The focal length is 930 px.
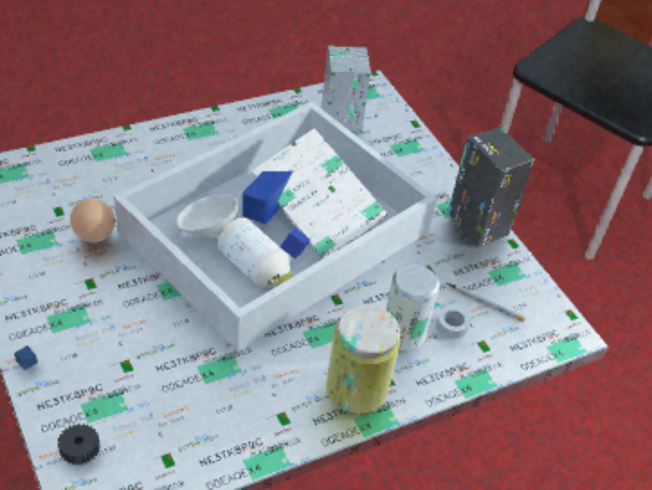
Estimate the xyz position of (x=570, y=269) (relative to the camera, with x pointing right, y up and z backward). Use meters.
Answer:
(0.716, -0.071, -2.710)

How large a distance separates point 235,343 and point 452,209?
0.46 metres

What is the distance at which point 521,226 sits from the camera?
9.248ft

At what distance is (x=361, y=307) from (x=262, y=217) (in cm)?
29.6

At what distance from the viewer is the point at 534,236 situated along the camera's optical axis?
2791mm

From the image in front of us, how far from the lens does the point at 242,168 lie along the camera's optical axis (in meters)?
1.57

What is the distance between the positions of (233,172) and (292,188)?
0.14m

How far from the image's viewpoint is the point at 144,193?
4.729ft

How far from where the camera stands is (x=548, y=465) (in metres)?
2.23

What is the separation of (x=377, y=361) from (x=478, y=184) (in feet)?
1.34

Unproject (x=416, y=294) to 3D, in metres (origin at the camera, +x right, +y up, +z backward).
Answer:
(0.125, -0.068, -1.269)

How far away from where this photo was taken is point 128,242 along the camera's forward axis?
1.45 m

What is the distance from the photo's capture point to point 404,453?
222.0cm

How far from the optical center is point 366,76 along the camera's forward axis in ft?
5.29
